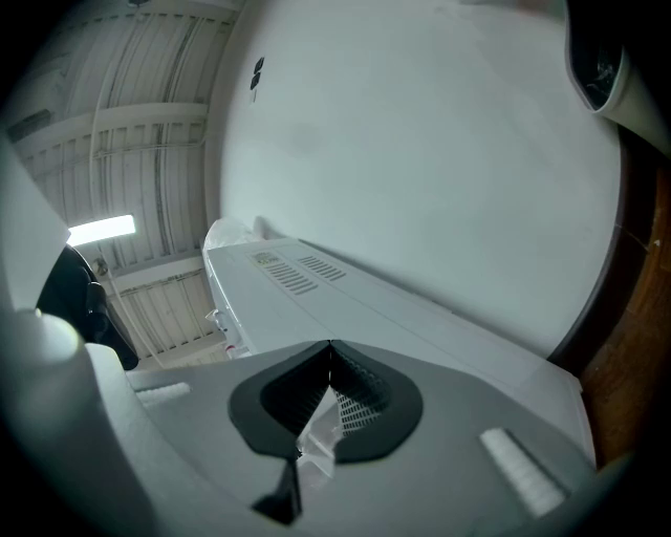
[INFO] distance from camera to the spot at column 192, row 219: 169.7 cm.
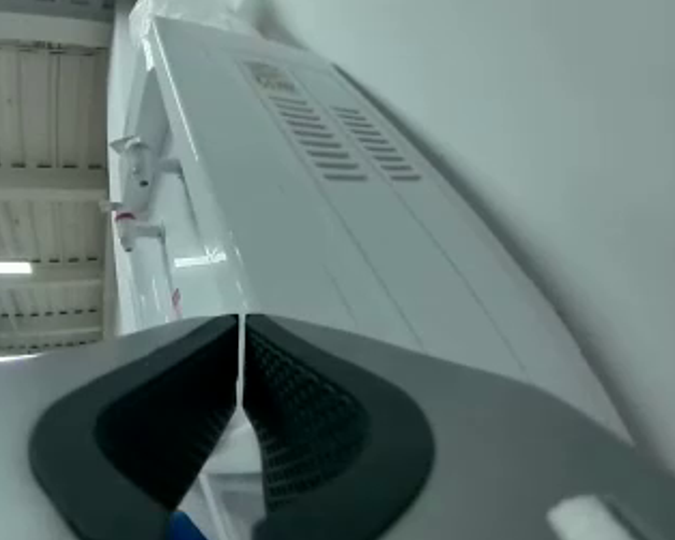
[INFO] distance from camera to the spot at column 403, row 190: 27.7 cm.
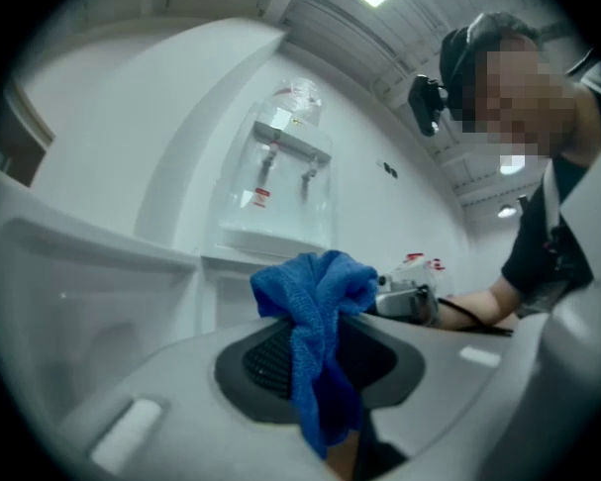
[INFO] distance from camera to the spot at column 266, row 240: 26.4 cm.
